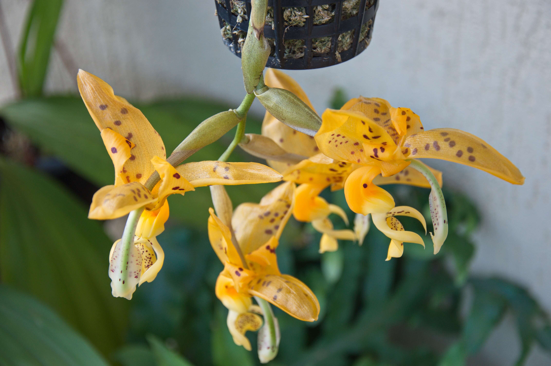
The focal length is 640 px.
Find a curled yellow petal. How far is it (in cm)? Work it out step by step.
Pixel: (462, 151)
Opposite edges: (407, 137), (519, 170)
Size in the image = √((519 - 407)² + (170 - 137)²) = 117 px
True size ≈ 6.0 cm
Distance = focal length · true size / size in the image = 640 · 6.0 / 117 = 32.8 cm
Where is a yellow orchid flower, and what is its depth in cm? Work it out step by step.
Pixel: (133, 176)
Opposite edges: (97, 76), (160, 268)
Size in the image = √((160 - 97)² + (268 - 76)²) = 202 px
True size ≈ 10.9 cm
Distance = focal length · true size / size in the image = 640 · 10.9 / 202 = 34.5 cm
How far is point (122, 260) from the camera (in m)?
0.329
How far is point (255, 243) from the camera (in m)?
0.435
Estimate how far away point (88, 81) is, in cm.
35.1
